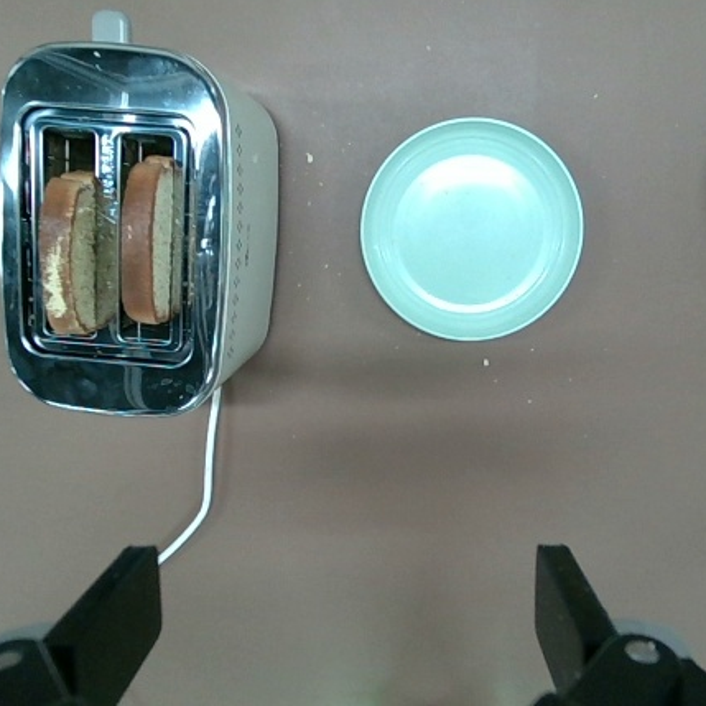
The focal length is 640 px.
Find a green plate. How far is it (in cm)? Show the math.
Pixel: (471, 227)
Edges: (361, 229), (581, 229)
Size in pixels = 581 − 361 = 220 px
Actual size ≈ 19.8 cm
Depth = focal length × actual size / size in pixels = 640 × 19.8 / 220 = 57.6 cm
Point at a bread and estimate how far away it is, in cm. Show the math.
Pixel: (152, 203)
Edges: (151, 157), (151, 323)
Size in pixels = 323 − 157 = 166 px
Actual size ≈ 10.4 cm
Depth = focal length × actual size / size in pixels = 640 × 10.4 / 166 = 40.1 cm
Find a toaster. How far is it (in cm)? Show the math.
Pixel: (94, 106)
Edges: (137, 46), (137, 413)
Size in pixels = 413 − 46 = 367 px
Actual size ≈ 24.3 cm
Depth = focal length × actual size / size in pixels = 640 × 24.3 / 367 = 42.4 cm
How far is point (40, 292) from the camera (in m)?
0.431
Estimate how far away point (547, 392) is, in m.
0.618
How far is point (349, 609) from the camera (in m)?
0.667
